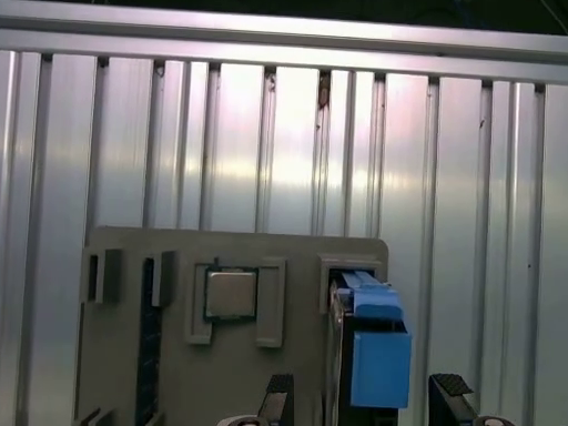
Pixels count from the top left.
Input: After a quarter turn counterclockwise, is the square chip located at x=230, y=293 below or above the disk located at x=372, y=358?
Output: below
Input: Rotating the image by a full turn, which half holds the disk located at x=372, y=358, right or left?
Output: right
